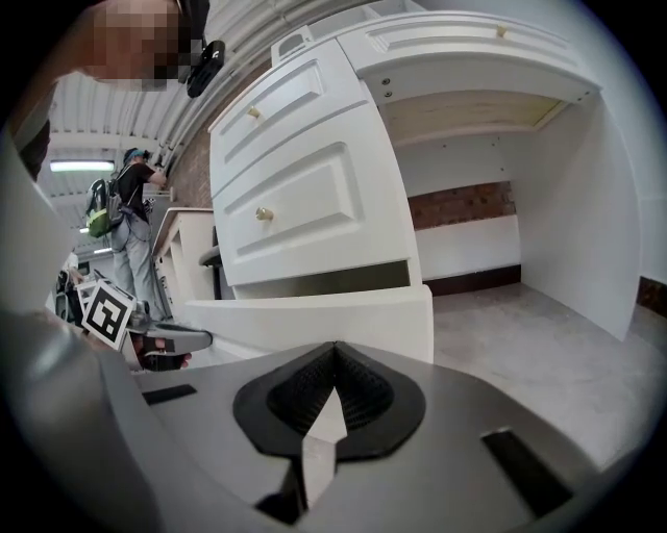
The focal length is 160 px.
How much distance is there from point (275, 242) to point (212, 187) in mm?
257

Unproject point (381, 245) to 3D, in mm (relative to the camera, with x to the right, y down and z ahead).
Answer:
(55, -23, 181)

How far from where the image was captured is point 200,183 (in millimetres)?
1454

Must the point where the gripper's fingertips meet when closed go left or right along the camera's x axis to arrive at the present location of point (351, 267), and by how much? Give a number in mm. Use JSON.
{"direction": "right", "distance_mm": 28}

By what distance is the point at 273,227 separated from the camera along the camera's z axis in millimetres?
243

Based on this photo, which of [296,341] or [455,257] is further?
[455,257]

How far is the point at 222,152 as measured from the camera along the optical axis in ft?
0.903

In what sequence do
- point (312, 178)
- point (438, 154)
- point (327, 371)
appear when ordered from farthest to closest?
1. point (438, 154)
2. point (312, 178)
3. point (327, 371)

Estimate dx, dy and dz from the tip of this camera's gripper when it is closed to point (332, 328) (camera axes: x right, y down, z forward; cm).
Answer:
(0.5, -0.5, 0.7)

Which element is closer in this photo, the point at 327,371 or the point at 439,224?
the point at 327,371

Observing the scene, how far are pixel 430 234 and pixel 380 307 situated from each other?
74.9 cm

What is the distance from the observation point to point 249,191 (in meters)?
0.255

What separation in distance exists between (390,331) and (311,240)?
0.530 ft

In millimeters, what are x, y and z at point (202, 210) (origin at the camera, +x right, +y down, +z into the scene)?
(-773, -314, 735)

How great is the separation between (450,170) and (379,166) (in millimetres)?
706

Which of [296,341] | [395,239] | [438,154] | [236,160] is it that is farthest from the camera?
[438,154]

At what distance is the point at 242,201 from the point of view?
0.269 metres

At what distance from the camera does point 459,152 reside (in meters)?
0.527

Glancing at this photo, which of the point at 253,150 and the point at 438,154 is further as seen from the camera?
the point at 438,154

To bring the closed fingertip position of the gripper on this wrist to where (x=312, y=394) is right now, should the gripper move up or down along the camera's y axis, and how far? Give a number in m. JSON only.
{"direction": "down", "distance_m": 0.025}

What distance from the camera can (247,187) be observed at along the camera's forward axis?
0.840 ft

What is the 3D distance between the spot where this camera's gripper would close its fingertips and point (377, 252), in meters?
0.118

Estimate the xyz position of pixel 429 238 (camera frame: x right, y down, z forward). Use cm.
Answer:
(46.1, -12.4, 69.5)

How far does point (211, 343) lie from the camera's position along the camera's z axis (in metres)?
0.207

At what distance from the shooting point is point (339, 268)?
0.208m

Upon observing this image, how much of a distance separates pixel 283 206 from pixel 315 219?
61 millimetres

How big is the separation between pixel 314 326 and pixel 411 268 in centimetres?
12.7
